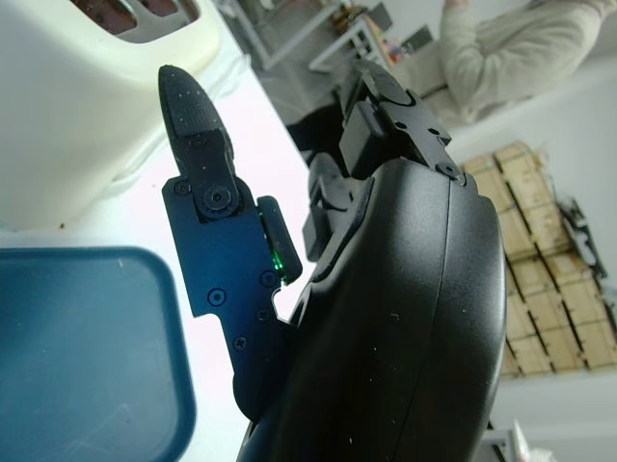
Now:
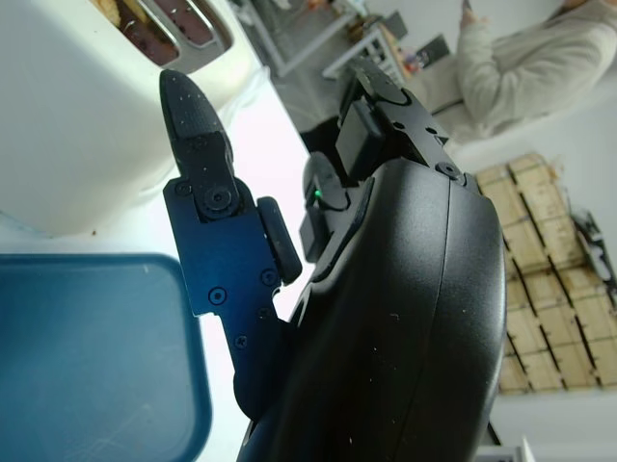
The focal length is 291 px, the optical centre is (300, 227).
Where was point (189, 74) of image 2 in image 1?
[146, 43]
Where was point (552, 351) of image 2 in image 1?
[541, 336]
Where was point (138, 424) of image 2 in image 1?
[116, 425]
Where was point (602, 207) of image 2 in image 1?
[586, 193]
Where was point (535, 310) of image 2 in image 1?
[523, 296]
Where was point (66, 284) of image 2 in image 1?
[31, 280]
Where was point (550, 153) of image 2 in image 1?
[535, 142]
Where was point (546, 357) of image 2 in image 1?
[534, 342]
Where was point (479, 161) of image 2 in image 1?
[465, 149]
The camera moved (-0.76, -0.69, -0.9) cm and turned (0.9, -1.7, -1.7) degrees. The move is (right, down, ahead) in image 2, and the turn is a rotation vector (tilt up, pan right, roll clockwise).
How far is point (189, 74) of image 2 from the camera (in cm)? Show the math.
In image 1: (146, 43)
Lens distortion: small
With the camera's turn undone = (146, 43) rotated by (-0.9, 1.7, 1.7) degrees = (164, 48)
Parallax in y = 48 - 74 = -26 px
Pixels from centre = 48 - 227 = -179 px
Depth = (focal length * move down - pixels from centre * move ahead) / parallax = (291 * (-0.69) - (-179) * (-0.9)) / (-26) = (-200.79 - 161.1) / (-26) = -361.89 / (-26) = 13.9 cm
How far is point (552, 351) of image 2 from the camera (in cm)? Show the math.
In image 1: (541, 336)
Lens distortion: small
With the camera's turn undone = (541, 336) rotated by (-0.9, 1.7, 1.7) degrees = (554, 352)
Parallax in x = 554 - 552 = 2 px, too small to triangulate
Depth: about 278.2 cm
